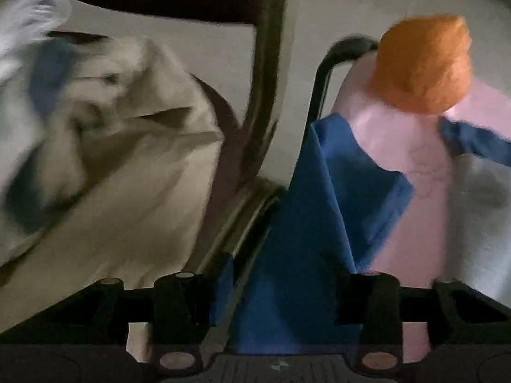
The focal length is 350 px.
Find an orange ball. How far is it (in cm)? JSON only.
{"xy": [423, 63], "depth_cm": 26.6}
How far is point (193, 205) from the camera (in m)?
0.192
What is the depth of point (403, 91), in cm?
28.9
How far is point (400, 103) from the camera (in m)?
0.305
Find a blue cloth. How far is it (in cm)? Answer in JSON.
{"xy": [273, 308], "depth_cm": 19.9}
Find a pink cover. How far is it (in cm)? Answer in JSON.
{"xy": [402, 142], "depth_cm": 29.9}
